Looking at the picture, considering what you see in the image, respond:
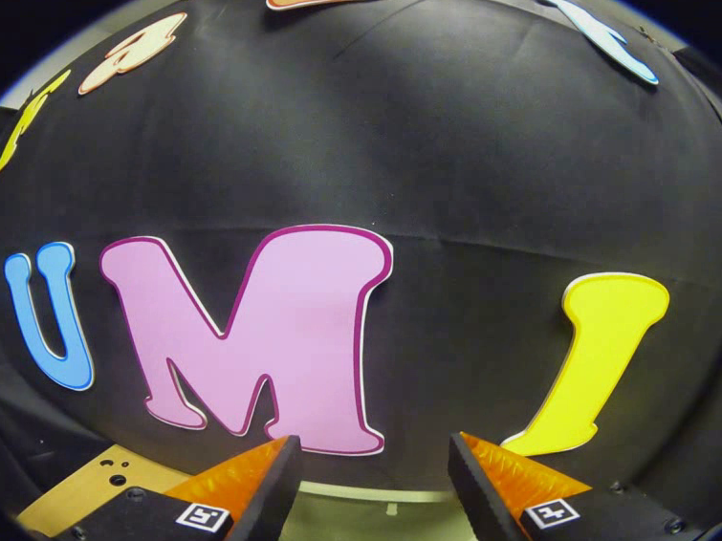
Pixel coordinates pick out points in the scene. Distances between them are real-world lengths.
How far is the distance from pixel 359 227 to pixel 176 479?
2.420 feet

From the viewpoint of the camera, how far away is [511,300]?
252mm

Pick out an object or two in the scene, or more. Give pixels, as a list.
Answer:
- lid (372,520)

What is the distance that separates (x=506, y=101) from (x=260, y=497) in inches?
13.77

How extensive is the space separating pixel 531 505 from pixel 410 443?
0.931 feet

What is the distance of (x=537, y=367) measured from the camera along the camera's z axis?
26.2 centimetres

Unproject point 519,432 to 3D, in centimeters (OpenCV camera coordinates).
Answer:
(19.2, 21.4, 28.4)

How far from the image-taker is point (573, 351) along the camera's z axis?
251mm

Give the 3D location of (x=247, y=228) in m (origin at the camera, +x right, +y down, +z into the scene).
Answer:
(-0.102, -0.045, 0.264)

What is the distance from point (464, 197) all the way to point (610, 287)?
0.594 ft

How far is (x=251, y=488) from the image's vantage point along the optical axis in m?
0.08

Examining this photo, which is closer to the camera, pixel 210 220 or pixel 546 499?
pixel 546 499

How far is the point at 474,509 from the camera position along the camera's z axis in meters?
0.08

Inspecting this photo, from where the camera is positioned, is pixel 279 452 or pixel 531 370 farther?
pixel 531 370

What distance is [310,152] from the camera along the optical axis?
248mm

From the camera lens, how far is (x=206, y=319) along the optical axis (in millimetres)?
283

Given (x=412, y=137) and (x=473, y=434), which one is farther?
(x=473, y=434)

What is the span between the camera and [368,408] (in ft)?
0.96
